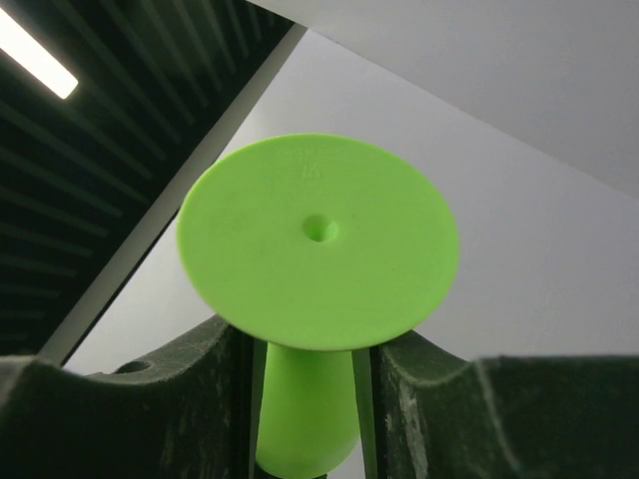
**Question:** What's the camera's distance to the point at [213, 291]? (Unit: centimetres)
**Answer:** 9.2 cm

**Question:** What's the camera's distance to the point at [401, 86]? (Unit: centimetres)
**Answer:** 76.5 cm

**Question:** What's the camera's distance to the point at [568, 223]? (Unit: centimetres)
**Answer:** 69.9 cm

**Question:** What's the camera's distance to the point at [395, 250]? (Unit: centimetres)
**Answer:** 10.2 cm

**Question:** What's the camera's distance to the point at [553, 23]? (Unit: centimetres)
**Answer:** 49.0 cm

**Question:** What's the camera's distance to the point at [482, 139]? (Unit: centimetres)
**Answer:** 73.7 cm

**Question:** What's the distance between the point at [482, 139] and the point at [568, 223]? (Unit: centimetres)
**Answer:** 21.7 cm

